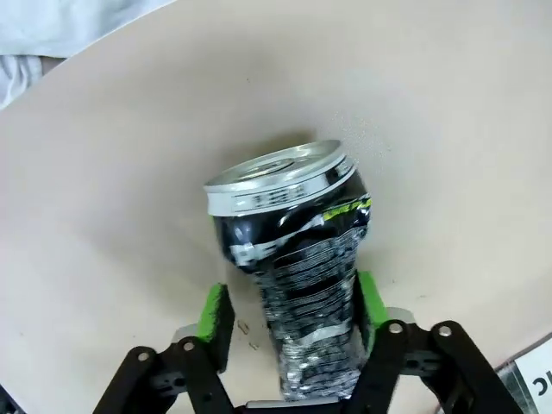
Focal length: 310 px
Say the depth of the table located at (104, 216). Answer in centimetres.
About 14.7 cm.
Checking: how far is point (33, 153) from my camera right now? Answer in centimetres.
About 13.5 cm from the camera.
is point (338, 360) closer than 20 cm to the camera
yes
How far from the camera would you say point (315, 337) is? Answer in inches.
The camera is 4.7 in from point (315, 337).
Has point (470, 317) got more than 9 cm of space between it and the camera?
yes
